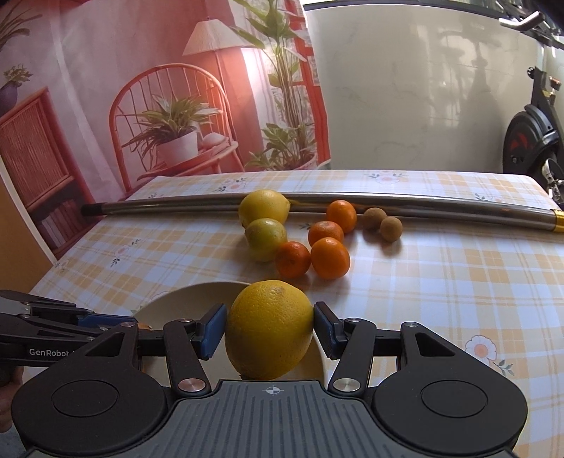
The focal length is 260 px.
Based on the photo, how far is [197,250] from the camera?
33.8cm

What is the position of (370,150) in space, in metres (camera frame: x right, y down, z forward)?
(0.526, -0.508, 1.250)

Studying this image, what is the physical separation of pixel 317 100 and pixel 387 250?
3.352 feet

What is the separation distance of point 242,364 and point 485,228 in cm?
31.2

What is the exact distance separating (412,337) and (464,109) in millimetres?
1436

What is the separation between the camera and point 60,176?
1.800 ft

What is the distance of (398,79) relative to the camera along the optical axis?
0.968 meters

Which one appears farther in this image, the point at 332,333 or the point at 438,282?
the point at 438,282

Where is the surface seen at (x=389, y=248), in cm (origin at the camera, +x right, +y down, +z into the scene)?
(12.8, 0.2, 26.4)

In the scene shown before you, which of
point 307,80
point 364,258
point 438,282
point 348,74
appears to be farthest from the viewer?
point 348,74

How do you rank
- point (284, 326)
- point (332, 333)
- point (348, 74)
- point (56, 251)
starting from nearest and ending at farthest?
point (332, 333), point (284, 326), point (56, 251), point (348, 74)

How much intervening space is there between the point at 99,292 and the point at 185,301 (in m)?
0.175

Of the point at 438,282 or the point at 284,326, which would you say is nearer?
the point at 284,326

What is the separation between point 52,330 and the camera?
11.9cm

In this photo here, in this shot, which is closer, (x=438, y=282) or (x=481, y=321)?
(x=481, y=321)

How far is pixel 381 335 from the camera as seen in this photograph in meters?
0.087

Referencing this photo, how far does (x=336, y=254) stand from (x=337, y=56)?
1232 mm

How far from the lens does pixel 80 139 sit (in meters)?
0.554

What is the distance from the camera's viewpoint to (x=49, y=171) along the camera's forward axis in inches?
20.44

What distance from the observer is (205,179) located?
0.553 metres

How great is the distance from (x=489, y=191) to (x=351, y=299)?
31.1cm

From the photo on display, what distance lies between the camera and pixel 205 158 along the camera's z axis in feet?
2.739

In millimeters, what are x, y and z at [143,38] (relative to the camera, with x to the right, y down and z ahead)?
(-377, -624, 529)
